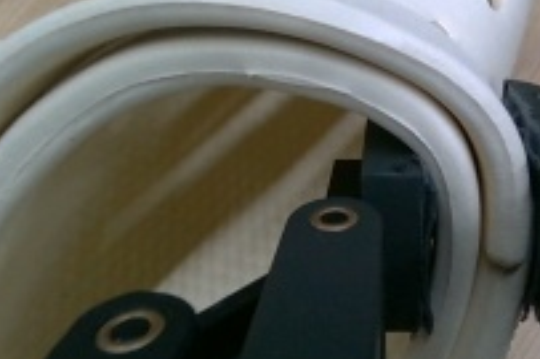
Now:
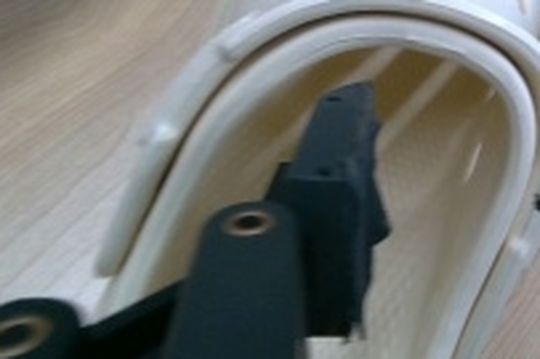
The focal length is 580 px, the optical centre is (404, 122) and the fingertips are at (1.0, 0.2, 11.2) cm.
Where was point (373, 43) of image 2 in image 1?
[198, 84]
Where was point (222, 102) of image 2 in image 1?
out of view
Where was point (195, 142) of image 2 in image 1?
out of view
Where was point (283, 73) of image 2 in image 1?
[58, 137]
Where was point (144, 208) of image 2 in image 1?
out of view
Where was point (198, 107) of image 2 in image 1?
out of view
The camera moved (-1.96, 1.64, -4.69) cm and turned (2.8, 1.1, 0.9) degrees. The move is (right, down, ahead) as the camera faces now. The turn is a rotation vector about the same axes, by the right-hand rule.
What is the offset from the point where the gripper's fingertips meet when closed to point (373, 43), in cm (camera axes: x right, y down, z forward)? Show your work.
In image 1: (198, 84)
Lens distortion: small
Corrected for the turn = (198, 84) rotated by (-2.8, -1.1, -0.9) degrees = (185, 116)
Shift in x = 185 − 373 = -188 px
Pixels from centre = 185 − 404 = -219 px
Depth = (focal length × move right − pixels from centre × move ahead) ÷ shift = (580 × (-1.96) − (-219) × (-4.69)) ÷ (-188) = (-1136.8 − 1027.11) ÷ (-188) = -2163.91 ÷ (-188) = 11.5 cm
Right of the camera = (x − centre x) × depth ÷ focal length = (373 − 404) × 11.5 ÷ 580 = -0.6 cm
Down from the camera = (y − centre y) × depth ÷ focal length = (43 − 122) × 11.5 ÷ 580 = -1.6 cm
Offset = (right, down, depth) − fingertips = (-0.6, -1.6, 11.5) − (1.0, 0.2, 11.2) = (-1.6, -1.8, 0.3) cm
Between the fingers? maybe
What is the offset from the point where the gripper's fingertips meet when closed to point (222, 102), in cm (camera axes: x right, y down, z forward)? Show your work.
In image 1: out of view, so can't triangulate
Depth by eye ≈ 11.9 cm
Right of the camera = (x − centre x) × depth ÷ focal length = (222 − 404) × 11.9 ÷ 580 = -3.7 cm
Down from the camera = (y − centre y) × depth ÷ focal length = (102 − 122) × 11.9 ÷ 580 = -0.4 cm
Offset = (right, down, depth) − fingertips = (-3.7, -0.4, 11.9) − (1.0, 0.2, 11.2) = (-4.7, -0.6, 0.7) cm
Between the fingers? maybe
